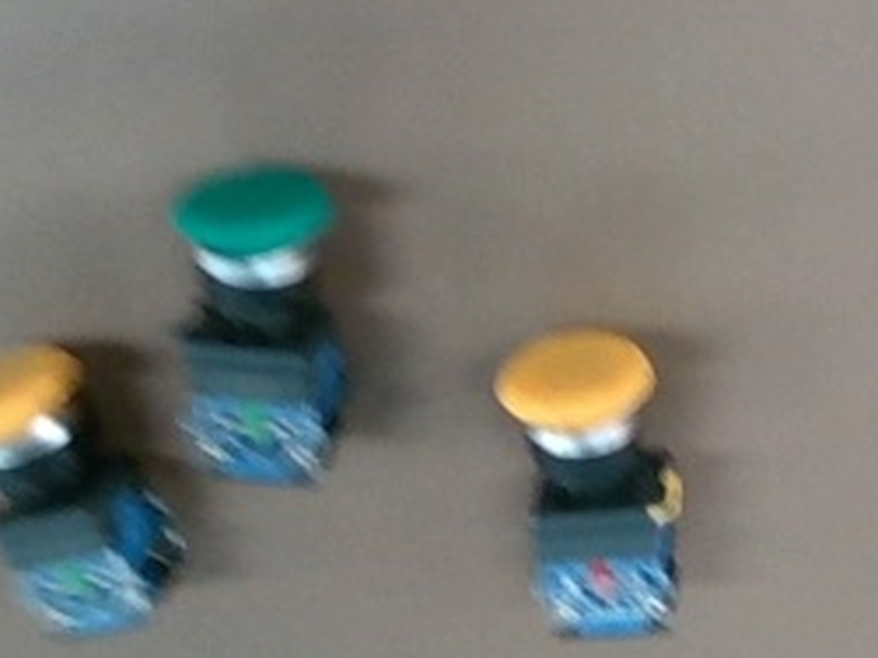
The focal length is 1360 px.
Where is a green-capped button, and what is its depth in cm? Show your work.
Pixel: (246, 211)
Edge pixels: (178, 227), (329, 197)
Apparent span = √((329 - 178)² + (227 - 197)²) = 154 px
True span ≈ 3.7 cm
Distance = focal length · true span / apparent span = 1360 · 3.7 / 154 = 32.7 cm
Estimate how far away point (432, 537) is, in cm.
39.2
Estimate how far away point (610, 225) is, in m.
0.352
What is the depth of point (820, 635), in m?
0.391
